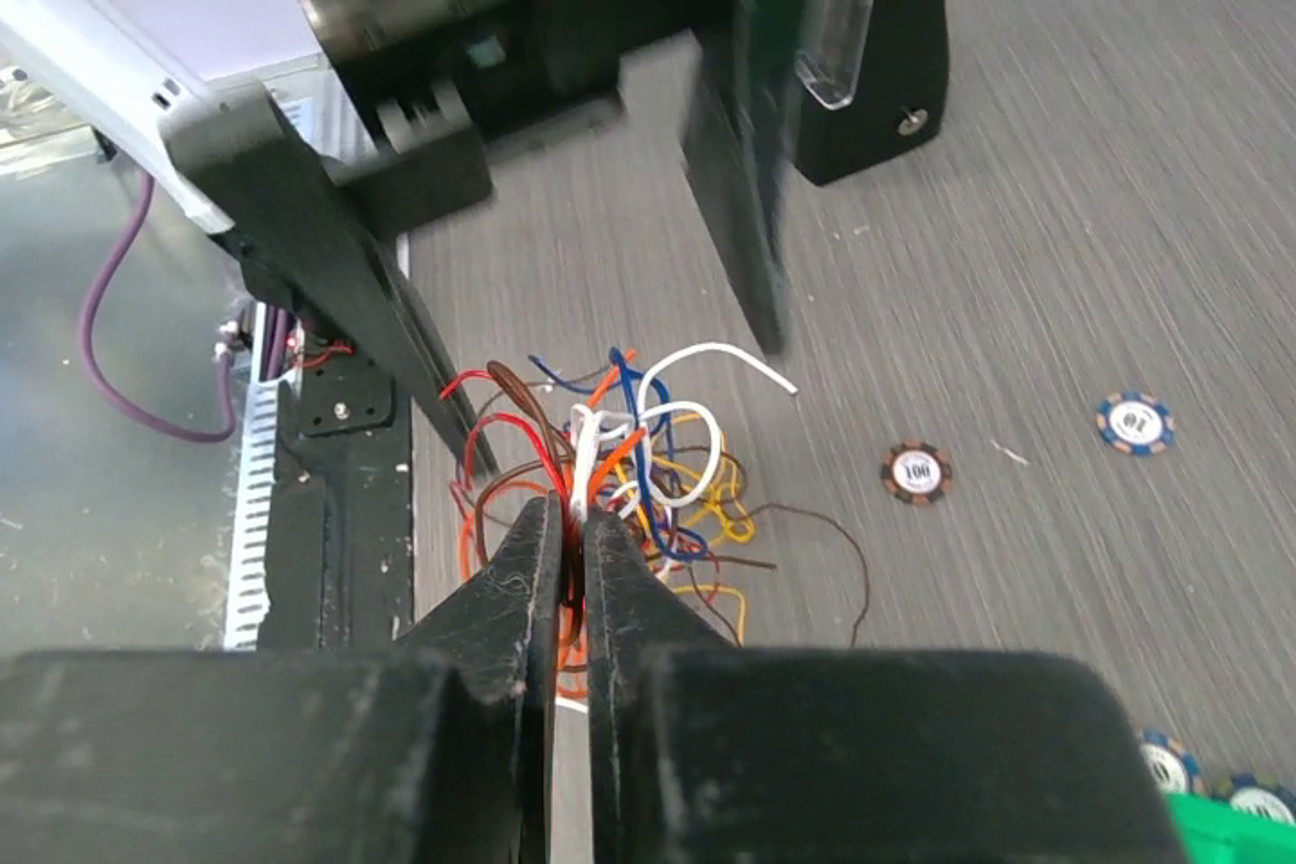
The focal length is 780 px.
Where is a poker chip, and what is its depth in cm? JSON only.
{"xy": [1133, 418], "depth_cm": 45.7}
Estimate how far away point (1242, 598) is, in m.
0.408
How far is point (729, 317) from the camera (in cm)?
53.9
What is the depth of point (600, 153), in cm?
62.4
